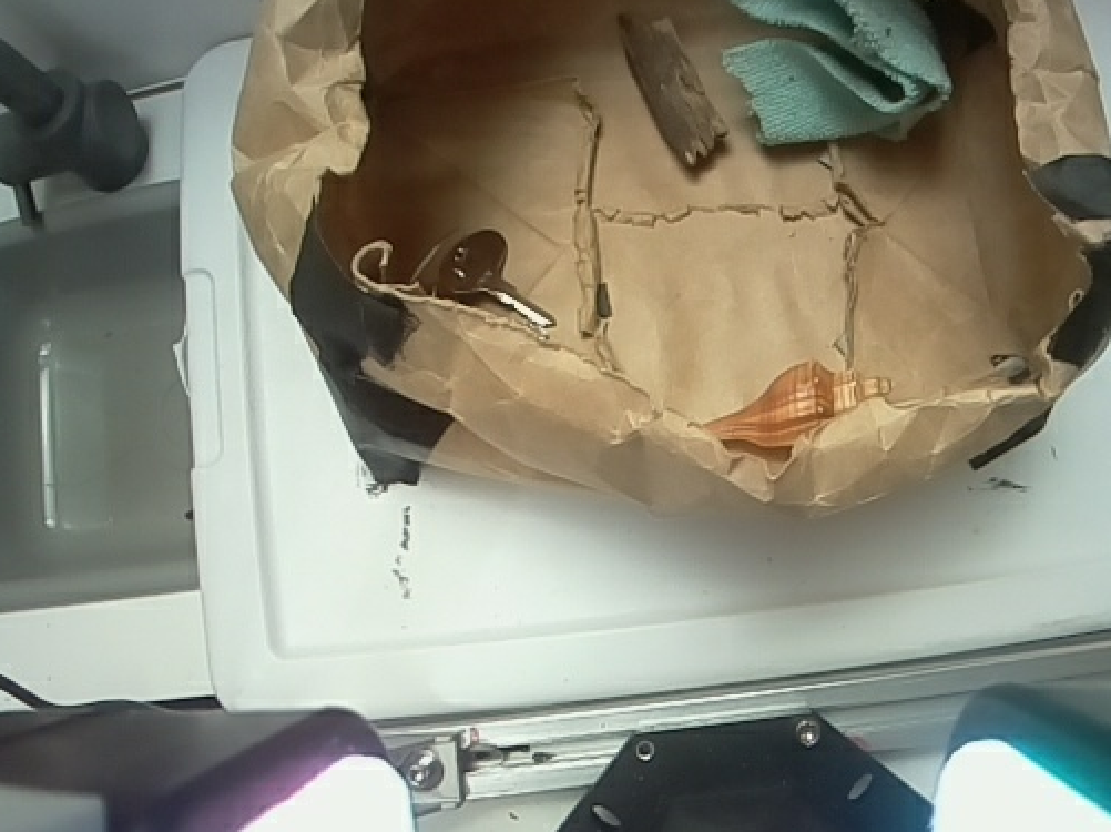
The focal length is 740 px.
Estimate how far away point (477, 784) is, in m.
0.284
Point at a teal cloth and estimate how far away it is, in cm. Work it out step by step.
Location: (874, 76)
Endpoints: (725, 51), (936, 40)
Span in the image = √((936 − 725)² + (51 − 40)²) = 211 px
Physical span ≈ 7.6 cm
Depth = focal length × physical span / span in the image = 740 × 7.6 / 211 = 26.7 cm
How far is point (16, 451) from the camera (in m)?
0.307
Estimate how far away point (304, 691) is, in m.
0.290
